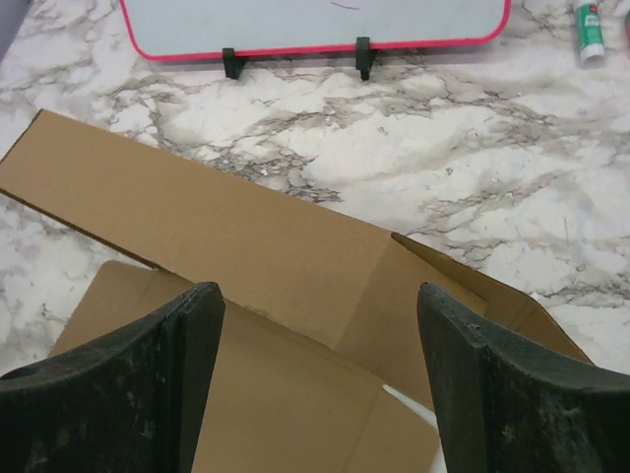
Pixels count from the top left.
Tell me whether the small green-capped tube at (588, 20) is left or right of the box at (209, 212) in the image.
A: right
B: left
A

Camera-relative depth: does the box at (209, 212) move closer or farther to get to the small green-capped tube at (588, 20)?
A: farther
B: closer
A

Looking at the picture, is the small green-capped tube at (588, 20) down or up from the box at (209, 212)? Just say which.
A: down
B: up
B

